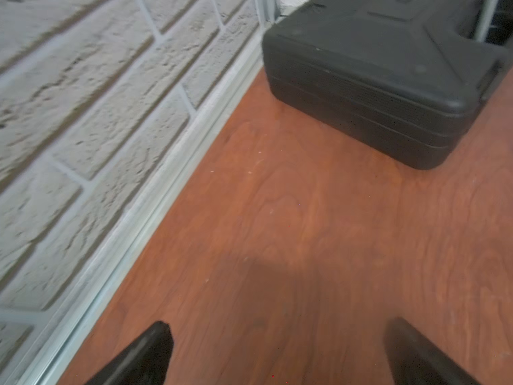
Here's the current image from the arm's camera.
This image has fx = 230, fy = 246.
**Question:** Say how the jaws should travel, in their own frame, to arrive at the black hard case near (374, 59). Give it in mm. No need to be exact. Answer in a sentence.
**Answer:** Your fingertips get to the black hard case if you move the hand 68 millimetres to the right, 96 millimetres up and 128 millimetres forward.

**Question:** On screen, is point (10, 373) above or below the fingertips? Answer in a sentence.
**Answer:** Point (10, 373) appears below the fingertips in the camera image.

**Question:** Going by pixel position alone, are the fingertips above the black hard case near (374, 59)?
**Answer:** No.

